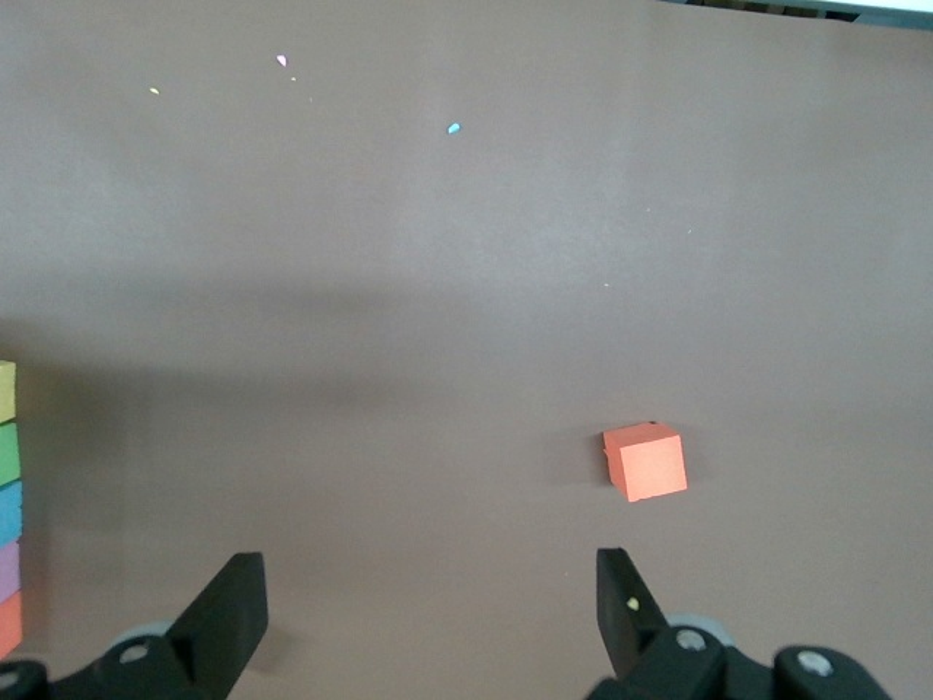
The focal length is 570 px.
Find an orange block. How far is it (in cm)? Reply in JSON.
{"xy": [646, 451], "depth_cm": 55.9}
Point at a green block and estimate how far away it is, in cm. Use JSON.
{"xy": [8, 430], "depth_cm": 57.2}
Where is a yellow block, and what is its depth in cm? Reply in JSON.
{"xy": [8, 368], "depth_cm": 56.7}
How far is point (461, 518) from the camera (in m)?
0.623
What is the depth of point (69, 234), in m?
0.556
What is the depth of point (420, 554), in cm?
62.8
